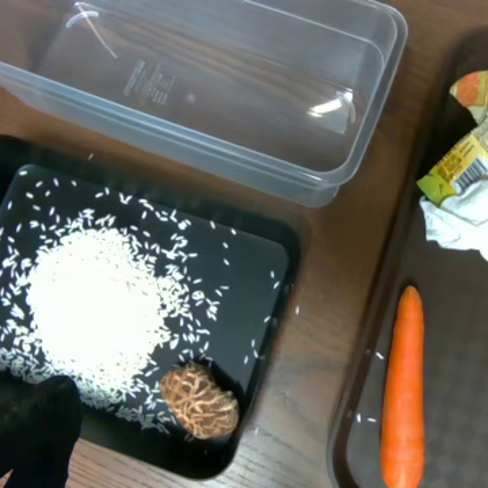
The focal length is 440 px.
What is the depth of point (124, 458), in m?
0.328
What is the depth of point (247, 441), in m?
0.330
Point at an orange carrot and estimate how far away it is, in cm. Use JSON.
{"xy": [403, 442], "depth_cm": 30.2}
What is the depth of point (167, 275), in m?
0.356
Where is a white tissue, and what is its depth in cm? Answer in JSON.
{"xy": [484, 221], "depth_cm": 32.5}
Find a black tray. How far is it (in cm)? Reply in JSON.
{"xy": [195, 460], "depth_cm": 32.0}
